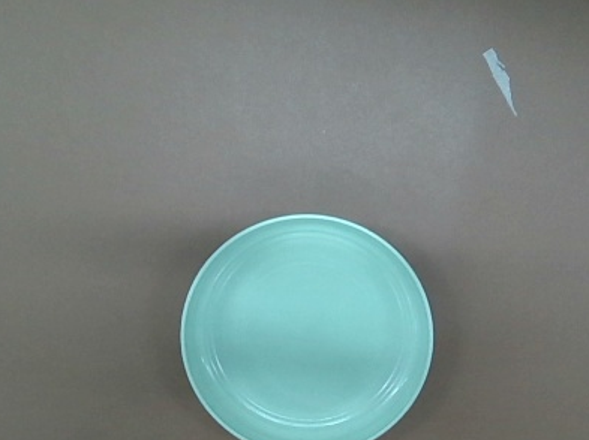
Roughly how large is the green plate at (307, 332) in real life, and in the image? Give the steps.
Actual size ≈ 19.8 cm
Edges: (219, 423), (393, 249)
Size in the image = √((393 − 219)² + (423 − 249)²) = 246 px
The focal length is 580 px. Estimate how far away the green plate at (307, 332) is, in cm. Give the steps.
Depth = focal length × actual size / size in the image = 580 × 19.8 / 246 = 46.7 cm
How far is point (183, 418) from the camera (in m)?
0.495
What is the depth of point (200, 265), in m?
0.474
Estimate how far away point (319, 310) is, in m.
0.474
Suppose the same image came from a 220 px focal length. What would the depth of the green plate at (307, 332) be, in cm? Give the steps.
Depth = focal length × actual size / size in the image = 220 × 19.8 / 246 = 17.7 cm
